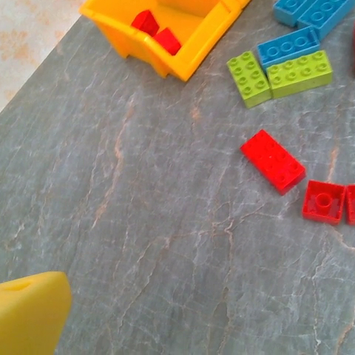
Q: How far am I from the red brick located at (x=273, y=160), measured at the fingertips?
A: 8.2 in
